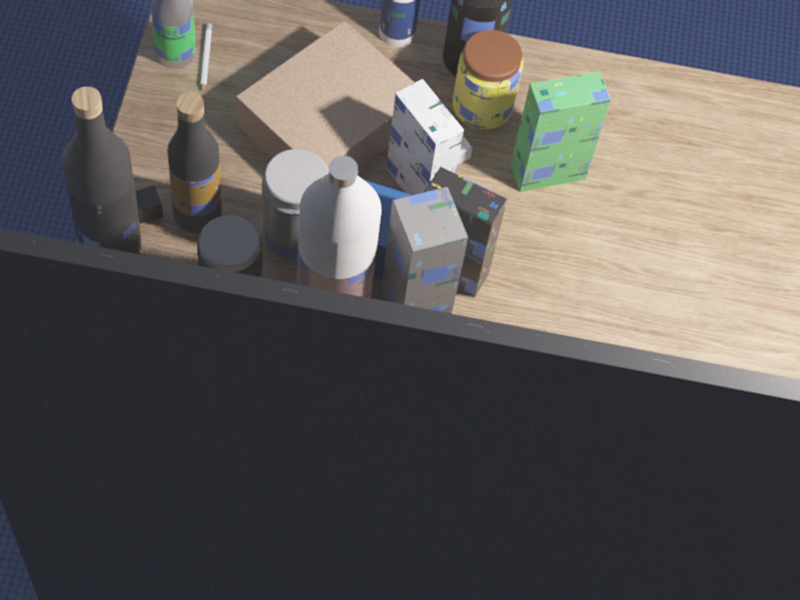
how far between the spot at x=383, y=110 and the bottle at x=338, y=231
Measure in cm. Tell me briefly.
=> Best guess: 35 cm.
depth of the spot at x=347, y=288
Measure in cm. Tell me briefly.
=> About 181 cm from the camera.
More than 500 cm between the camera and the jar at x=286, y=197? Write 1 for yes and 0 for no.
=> 0
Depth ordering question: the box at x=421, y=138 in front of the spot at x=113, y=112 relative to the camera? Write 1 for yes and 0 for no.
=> 1
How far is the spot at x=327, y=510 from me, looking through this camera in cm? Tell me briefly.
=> 172 cm or so.
